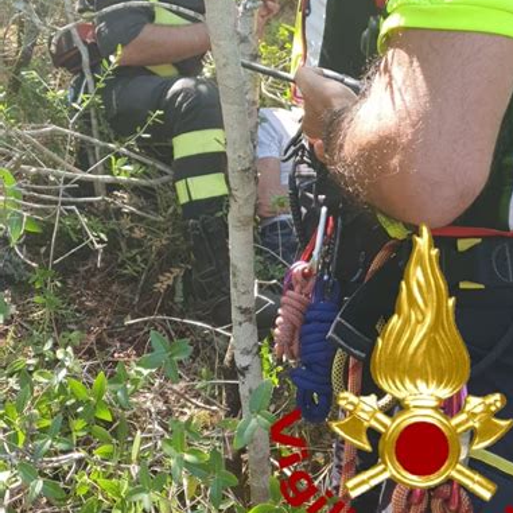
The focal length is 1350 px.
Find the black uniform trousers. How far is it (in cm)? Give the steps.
Location: (175, 131)
Edges: (127, 67), (225, 205)
Apparent span = √((225 - 127)² + (205 - 67)²) = 169 px
Physical span ≈ 35.1 cm
Distance = focal length · physical span / apparent span = 1350 · 35.1 / 169 = 280.4 cm
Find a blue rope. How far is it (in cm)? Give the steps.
Location: (317, 353)
Edges: (310, 422), (325, 279)
Apparent span = √((325 - 310)² + (422 - 279)²) = 144 px
Physical span ≈ 17.8 cm
Distance = focal length · physical span / apparent span = 1350 · 17.8 / 144 = 166.9 cm
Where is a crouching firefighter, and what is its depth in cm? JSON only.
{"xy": [166, 80], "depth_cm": 286.9}
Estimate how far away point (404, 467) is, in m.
1.44
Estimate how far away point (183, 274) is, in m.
2.81
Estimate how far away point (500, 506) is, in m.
1.51
